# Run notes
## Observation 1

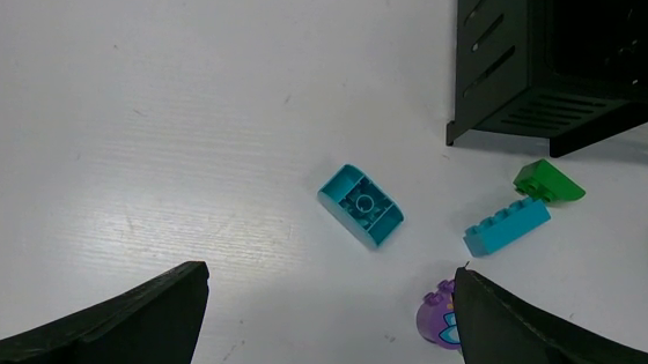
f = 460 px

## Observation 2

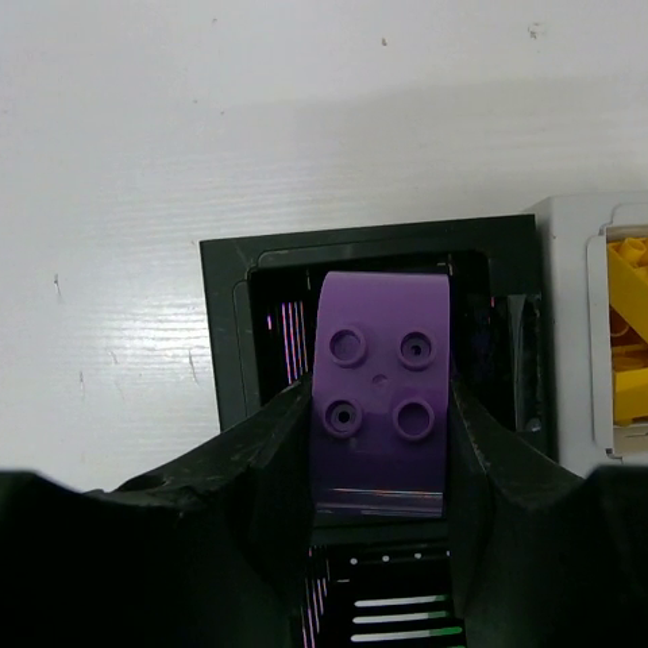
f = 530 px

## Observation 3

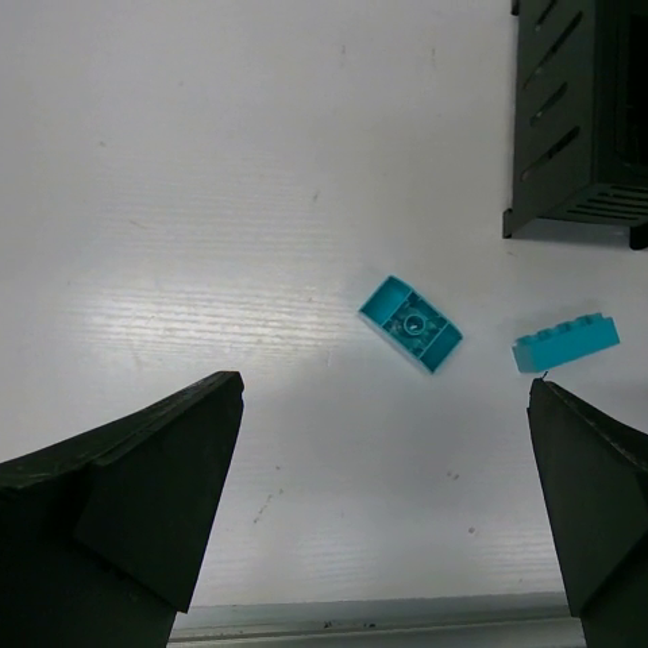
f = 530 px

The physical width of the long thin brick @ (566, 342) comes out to 3 cm.
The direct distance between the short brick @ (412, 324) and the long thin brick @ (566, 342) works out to 10 cm.
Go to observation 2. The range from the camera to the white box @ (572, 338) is 17 cm.
